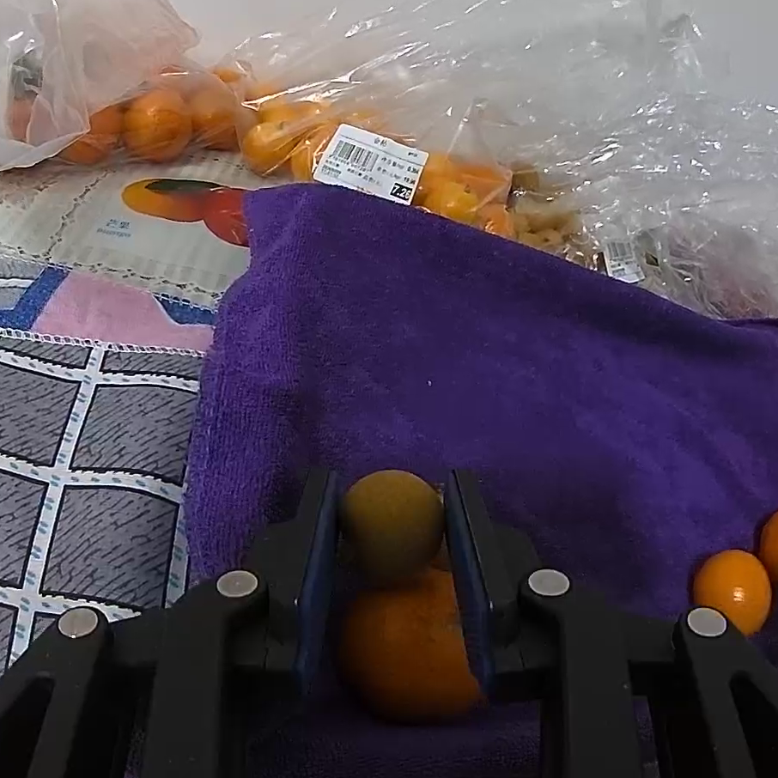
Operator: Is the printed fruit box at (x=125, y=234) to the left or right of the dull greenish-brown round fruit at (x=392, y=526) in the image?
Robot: left
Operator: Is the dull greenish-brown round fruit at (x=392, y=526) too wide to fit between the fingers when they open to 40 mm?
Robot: no
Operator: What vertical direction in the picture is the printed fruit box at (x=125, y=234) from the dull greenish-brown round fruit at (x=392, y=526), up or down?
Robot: up
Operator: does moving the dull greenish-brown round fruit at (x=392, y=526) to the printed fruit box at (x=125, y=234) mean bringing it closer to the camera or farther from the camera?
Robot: farther
